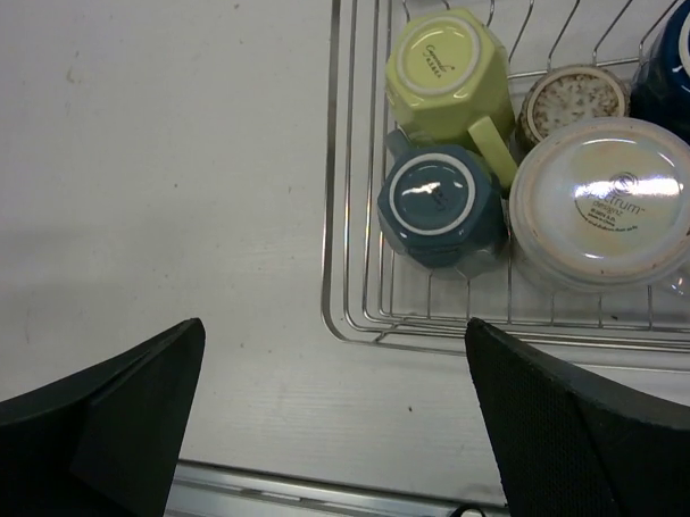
1. Which of the yellow-green mug seen at 448,97 or the navy mug seen at 661,85 would a right-to-left scan of the image pass over second?
the yellow-green mug
2. In the camera's view, which way would the navy mug seen at 661,85 need to slide to line up with the yellow-green mug seen at 448,97: right or left?
left
